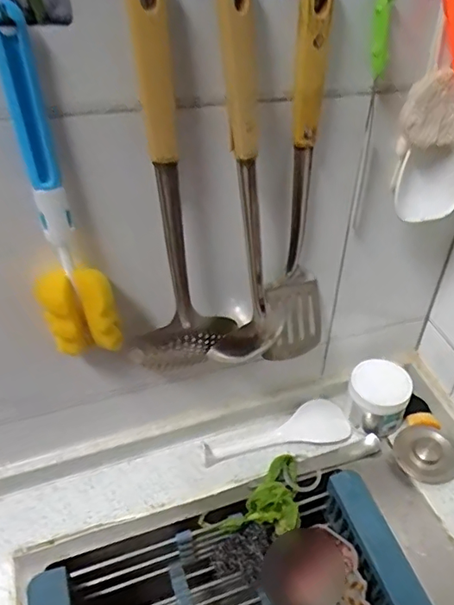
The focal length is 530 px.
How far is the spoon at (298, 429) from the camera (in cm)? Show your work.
Edge pixels: (204, 443), (348, 420)
Physical size across the view ≈ 19.1 cm
Size in pixels = √((348 − 204)² + (443 − 420)²) = 146 px
Distance from the camera = focal length × physical size / size in pixels = 530 × 19.1 / 146 = 69.3 cm
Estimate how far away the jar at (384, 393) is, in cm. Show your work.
Edge pixels: (380, 358), (380, 438)
Physical size across the view ≈ 10.5 cm
Size in pixels = 438 − 358 = 80 px
Distance from the camera = focal length × physical size / size in pixels = 530 × 10.5 / 80 = 69.6 cm
